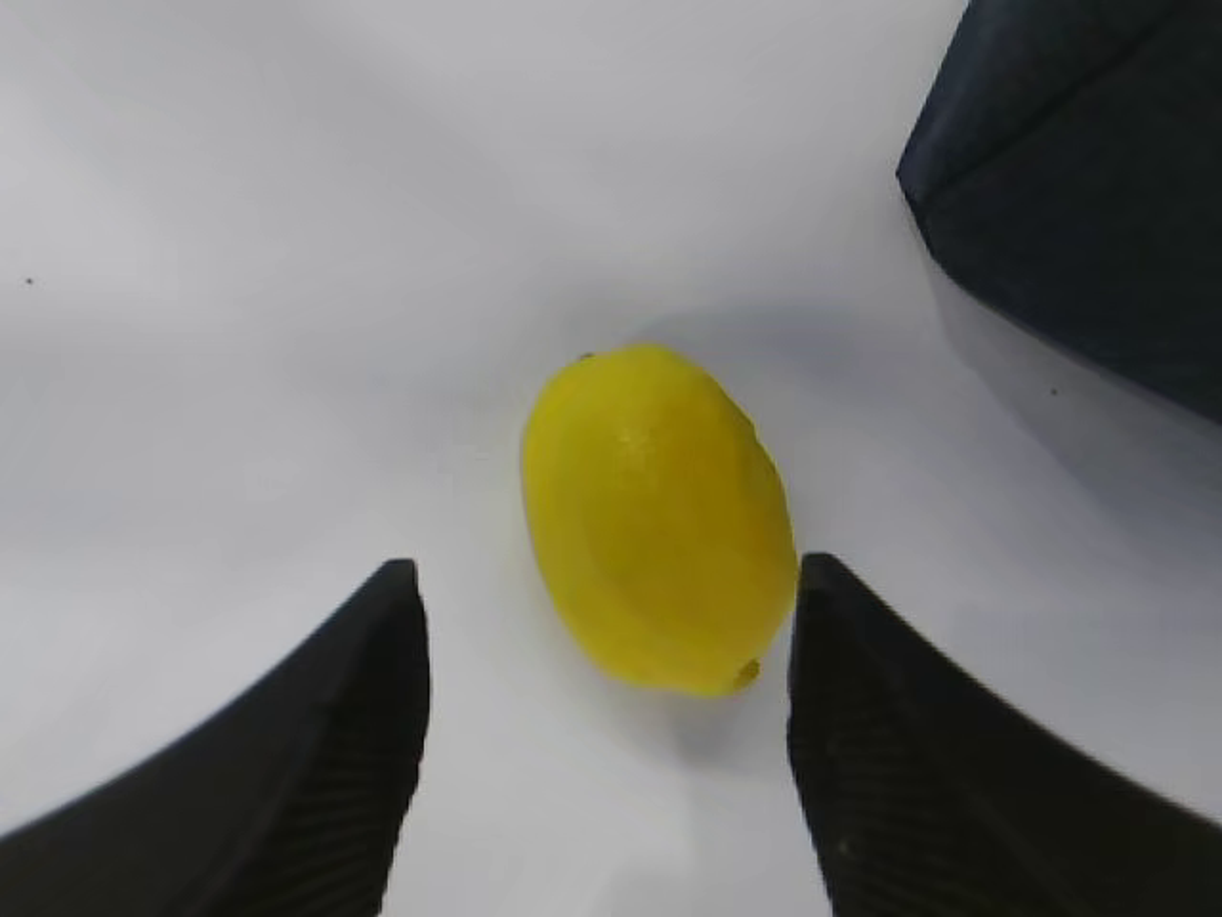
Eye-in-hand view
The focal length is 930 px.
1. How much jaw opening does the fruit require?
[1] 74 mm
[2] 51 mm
[2] 51 mm
